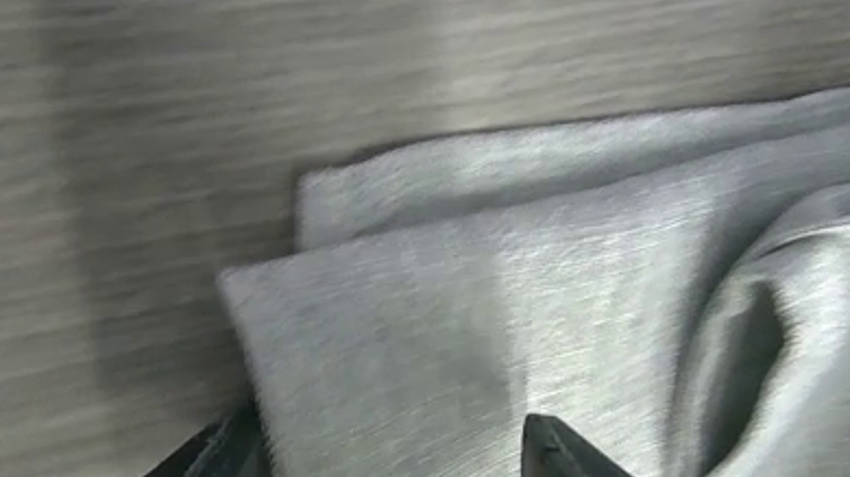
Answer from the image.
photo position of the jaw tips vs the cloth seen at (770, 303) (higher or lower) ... Lower.
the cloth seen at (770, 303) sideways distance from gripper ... 0.073 metres right.
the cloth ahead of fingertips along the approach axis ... 0.026 metres.
